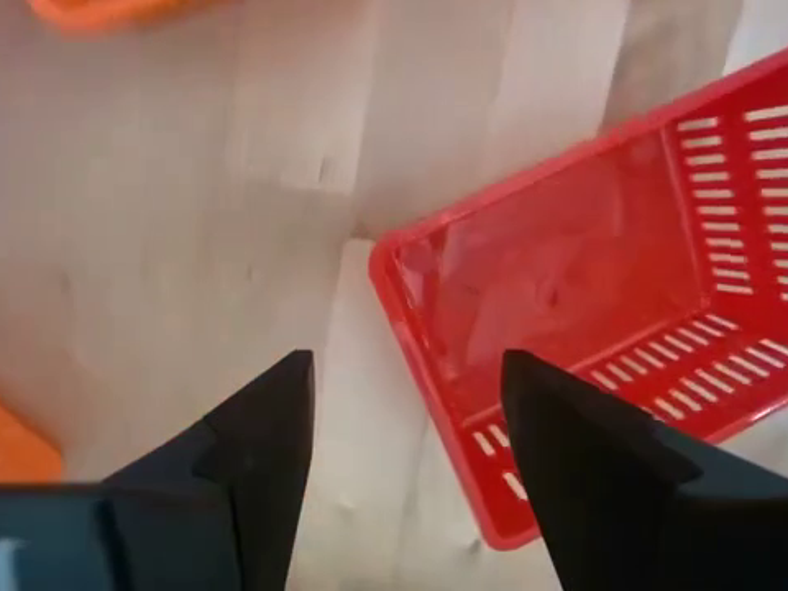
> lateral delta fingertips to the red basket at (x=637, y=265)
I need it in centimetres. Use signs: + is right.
+10.9
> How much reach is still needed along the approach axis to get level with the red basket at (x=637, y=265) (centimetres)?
11.2
